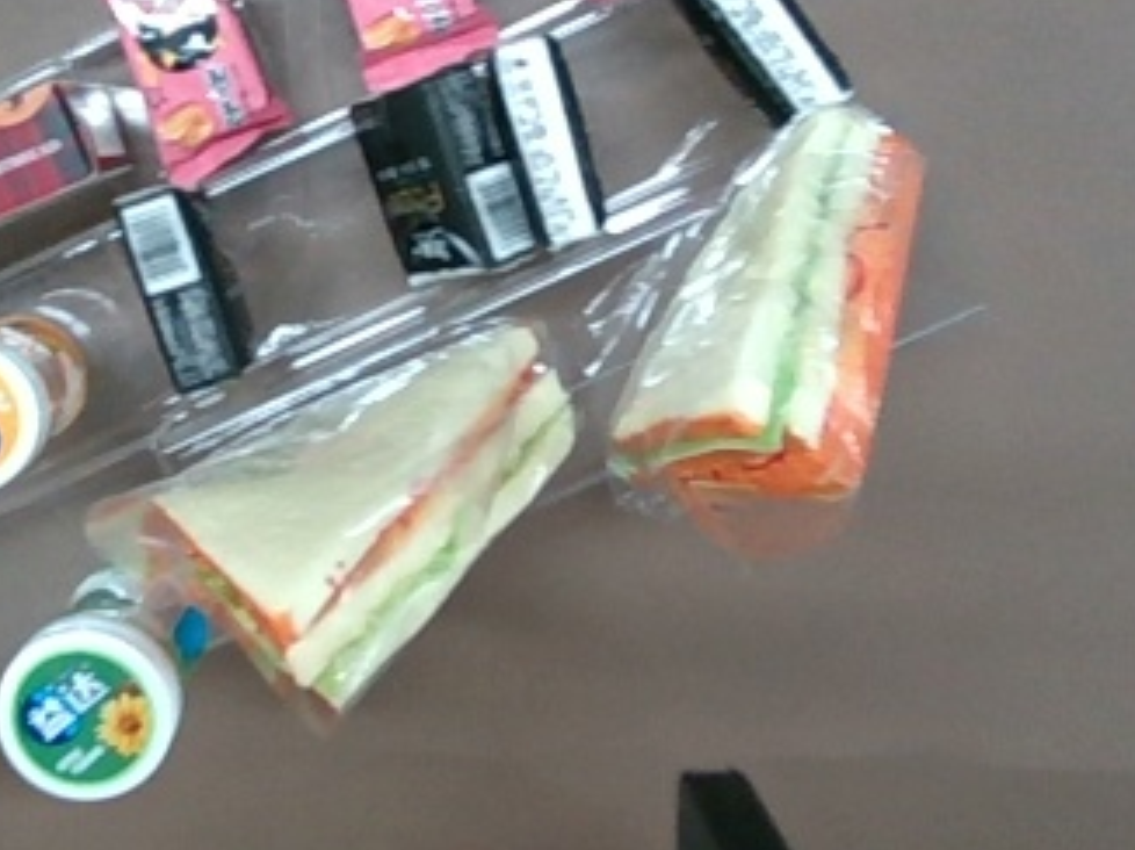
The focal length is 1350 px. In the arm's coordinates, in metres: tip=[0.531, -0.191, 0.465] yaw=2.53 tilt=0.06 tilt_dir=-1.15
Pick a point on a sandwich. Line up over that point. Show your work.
Sandwich: pixel (322, 534)
Spot straight below the gripper: (397, 407)
Offset right in the picture ≈ -0.021 m
Offset up in the picture ≈ -0.029 m
Picture right, in the arm's axes = (cos(yaw), sin(yaw)) = (cos(2.53), sin(2.53)) = (-0.819, 0.574)
Picture up, in the arm's axes = (-sin(yaw), cos(yaw)) = (-0.574, -0.819)
Move = offset right × picture right + offset up × picture up = -0.021 × (-0.819, 0.574) + (-0.029) × (-0.574, -0.819) = (0.034, 0.012) m
Target = tip + move = (0.531, -0.191) + (0.034, 0.012) = (0.565, -0.179) m
Distance to move = √(0.034² + 0.012²) = 0.036 m
Lined up before moving (within 0.02 m)? 0.036 ≥ 0.02, so no
